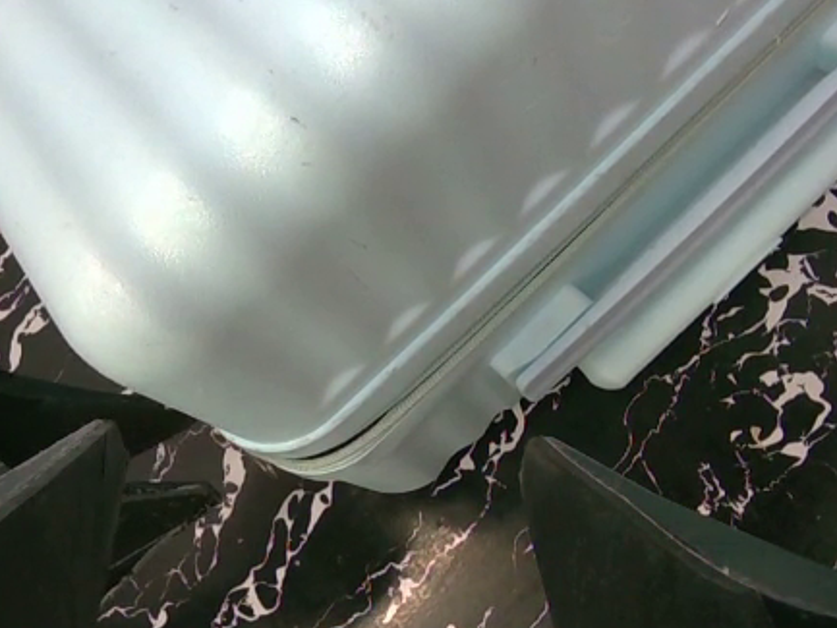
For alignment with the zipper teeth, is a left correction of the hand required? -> no
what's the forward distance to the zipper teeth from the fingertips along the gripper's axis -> 0.078 metres
